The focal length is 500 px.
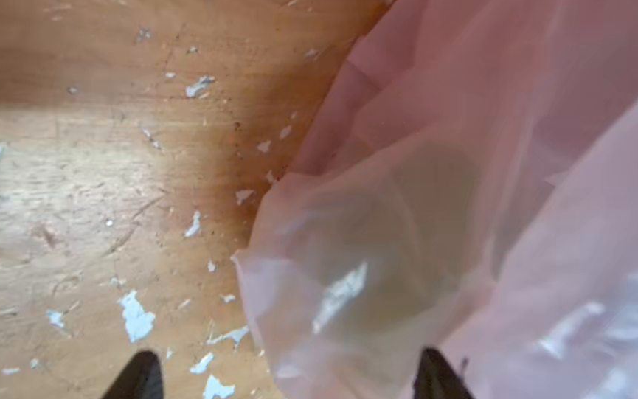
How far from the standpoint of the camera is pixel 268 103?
15.3cm

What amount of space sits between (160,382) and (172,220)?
2.42 inches

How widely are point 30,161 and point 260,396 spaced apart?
14.3 centimetres

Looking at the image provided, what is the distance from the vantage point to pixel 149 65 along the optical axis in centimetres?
12.4

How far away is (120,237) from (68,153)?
0.031m

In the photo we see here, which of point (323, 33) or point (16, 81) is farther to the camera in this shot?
point (323, 33)

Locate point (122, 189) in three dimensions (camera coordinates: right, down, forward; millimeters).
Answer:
(-56, -3, 138)

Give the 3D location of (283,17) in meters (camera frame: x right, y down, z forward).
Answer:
(-0.011, -0.051, 0.141)

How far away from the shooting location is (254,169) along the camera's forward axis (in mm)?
163

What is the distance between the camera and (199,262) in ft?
0.555

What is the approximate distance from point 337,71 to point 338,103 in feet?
0.034

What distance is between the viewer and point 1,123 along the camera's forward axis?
0.111 meters

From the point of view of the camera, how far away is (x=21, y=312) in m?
0.140

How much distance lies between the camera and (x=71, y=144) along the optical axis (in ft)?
0.403

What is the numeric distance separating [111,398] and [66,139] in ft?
0.212

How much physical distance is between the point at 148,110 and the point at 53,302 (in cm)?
6.0

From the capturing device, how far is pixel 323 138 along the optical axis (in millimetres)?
170

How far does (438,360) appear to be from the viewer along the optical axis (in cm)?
9.5

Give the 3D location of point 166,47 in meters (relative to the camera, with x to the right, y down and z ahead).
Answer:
(-0.041, -0.038, 0.124)
